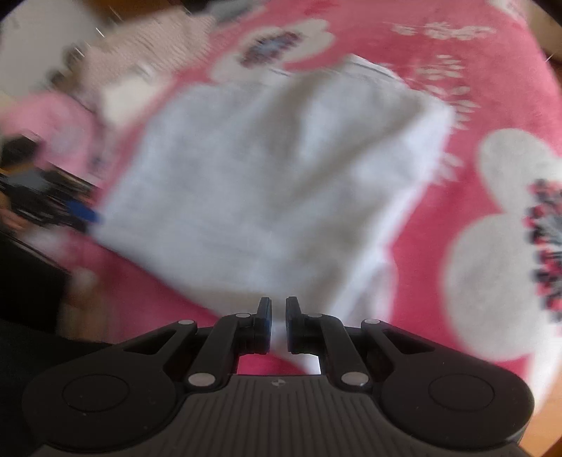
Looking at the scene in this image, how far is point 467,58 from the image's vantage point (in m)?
0.201

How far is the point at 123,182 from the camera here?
1.134 ft

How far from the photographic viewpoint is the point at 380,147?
0.188 meters

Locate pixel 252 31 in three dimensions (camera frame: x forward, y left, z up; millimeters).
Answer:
(435, 56, 452)

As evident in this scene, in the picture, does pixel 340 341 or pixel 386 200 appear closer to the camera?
pixel 340 341

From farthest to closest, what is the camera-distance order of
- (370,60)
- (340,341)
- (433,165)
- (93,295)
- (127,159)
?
(127,159) > (93,295) > (370,60) > (433,165) > (340,341)

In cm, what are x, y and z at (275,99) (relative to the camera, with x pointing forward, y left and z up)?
(26.5, 0.4, 15.8)

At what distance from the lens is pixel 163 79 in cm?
47.6

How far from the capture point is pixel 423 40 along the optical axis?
24.0cm

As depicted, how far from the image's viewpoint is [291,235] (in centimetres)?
19.8

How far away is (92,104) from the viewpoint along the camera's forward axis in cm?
42.5

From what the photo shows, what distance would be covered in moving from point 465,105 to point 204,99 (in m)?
0.327

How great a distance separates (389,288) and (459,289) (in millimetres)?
50

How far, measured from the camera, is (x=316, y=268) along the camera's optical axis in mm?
177

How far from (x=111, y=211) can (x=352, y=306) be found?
0.350 meters

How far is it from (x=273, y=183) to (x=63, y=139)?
0.547m

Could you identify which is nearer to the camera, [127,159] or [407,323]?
[407,323]

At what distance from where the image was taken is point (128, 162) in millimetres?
375

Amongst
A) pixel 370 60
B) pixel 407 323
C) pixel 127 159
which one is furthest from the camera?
pixel 127 159

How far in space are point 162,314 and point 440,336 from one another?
25.6 centimetres

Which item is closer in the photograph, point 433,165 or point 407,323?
point 407,323

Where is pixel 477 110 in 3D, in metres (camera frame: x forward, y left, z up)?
(0.176, -0.193, 0.125)

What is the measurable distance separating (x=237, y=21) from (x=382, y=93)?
1.930 feet
